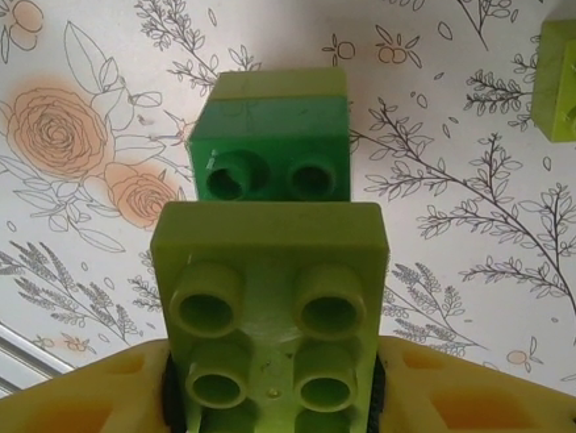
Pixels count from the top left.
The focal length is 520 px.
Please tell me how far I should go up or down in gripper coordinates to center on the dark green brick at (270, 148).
1.3 inches up

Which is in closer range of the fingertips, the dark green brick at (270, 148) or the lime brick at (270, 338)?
The lime brick

